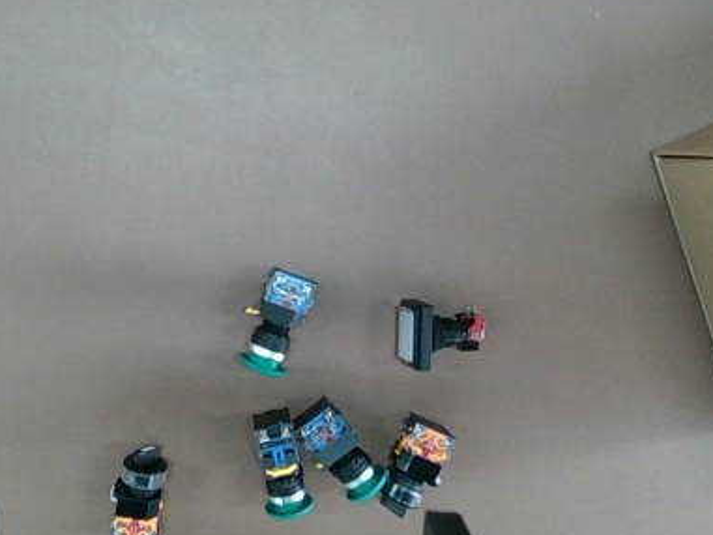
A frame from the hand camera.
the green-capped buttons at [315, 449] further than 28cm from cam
Yes

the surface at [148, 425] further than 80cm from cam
No

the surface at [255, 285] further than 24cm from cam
Yes

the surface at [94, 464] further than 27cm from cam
Yes

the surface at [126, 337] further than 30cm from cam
Yes

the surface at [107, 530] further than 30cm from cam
Yes

